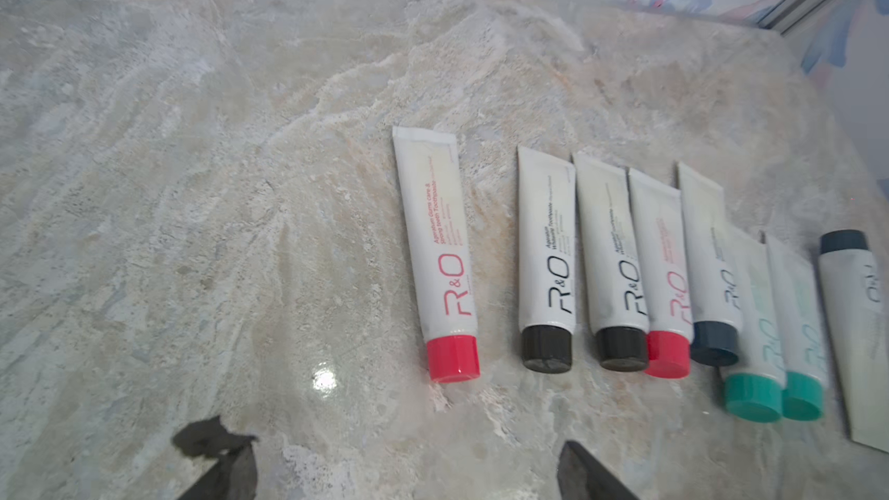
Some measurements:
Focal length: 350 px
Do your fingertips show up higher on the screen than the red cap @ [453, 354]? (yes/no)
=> no
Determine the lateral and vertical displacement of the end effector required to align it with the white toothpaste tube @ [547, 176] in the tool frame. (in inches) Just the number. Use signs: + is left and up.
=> -4.0, 0.7
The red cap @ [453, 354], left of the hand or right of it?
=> right
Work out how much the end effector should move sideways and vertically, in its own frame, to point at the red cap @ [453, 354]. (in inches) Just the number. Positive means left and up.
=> -0.8, -1.4
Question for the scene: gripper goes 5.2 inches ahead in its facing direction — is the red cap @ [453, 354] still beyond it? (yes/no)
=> no
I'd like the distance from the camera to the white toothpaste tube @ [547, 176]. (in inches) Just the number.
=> 10.2
